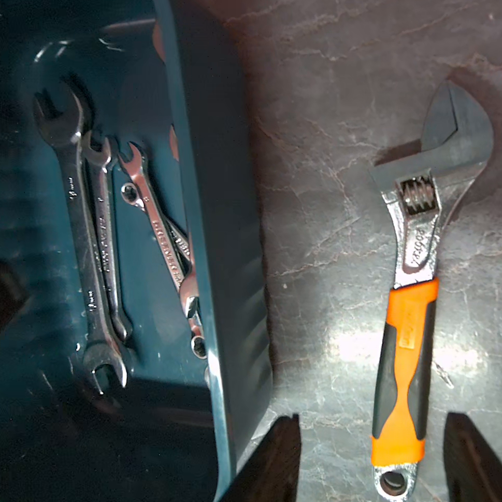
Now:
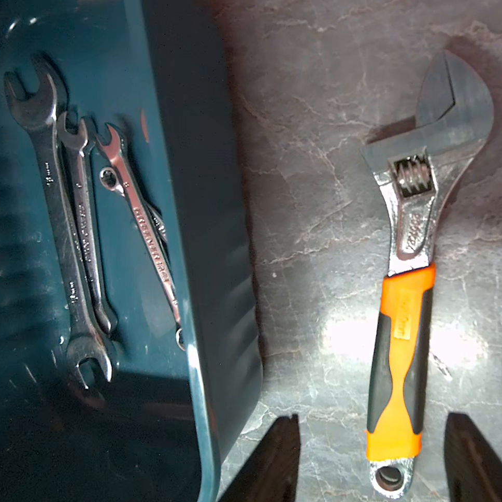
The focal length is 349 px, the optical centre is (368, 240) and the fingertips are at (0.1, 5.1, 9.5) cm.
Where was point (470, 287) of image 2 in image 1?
[471, 299]
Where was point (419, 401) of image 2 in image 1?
[422, 408]
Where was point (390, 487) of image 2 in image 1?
[394, 492]
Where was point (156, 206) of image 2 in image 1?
[174, 220]
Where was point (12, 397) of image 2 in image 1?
[29, 404]
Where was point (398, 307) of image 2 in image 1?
[403, 318]
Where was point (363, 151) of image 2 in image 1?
[371, 171]
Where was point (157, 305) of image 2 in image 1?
[172, 314]
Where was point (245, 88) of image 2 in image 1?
[261, 111]
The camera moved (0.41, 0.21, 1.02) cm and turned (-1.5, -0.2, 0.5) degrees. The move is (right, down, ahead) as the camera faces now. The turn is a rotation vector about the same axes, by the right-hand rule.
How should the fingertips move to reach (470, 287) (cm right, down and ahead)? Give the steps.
Same point in image 1: (471, 299)
Lens distortion: small
Without the rotation = (471, 299) rotated by (1.5, 0.2, -0.5) degrees = (472, 289)
Parallax in x = 472 - 470 = 2 px, too small to triangulate
Depth by eye ~ 16.5 cm
Right of the camera = (x - centre x) * depth / focal length = (470 - 368) * 16.5 / 349 = 4.8 cm
Down from the camera = (y - centre y) * depth / focal length = (287 - 240) * 16.5 / 349 = 2.2 cm
Offset = (right, down, depth) - fingertips = (4.8, 2.2, 16.5) - (0.1, 5.1, 9.5) = (4.7, -2.9, 7.0) cm
Between the fingers? no
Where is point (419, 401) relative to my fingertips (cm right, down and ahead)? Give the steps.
Same point in image 1: (422, 408)
Lens distortion: small
Without the rotation = (422, 408) rotated by (1.5, 0.2, -0.5) degrees = (424, 396)
Parallax in x = 424 - 419 = 5 px, too small to triangulate
Depth by eye ~ 16.8 cm
Right of the camera ~ 2.5 cm
Down from the camera ~ 7.2 cm
Offset = (right, down, depth) - fingertips = (2.5, 7.2, 16.8) - (0.1, 5.1, 9.5) = (2.4, 2.1, 7.3) cm
Between the fingers? no
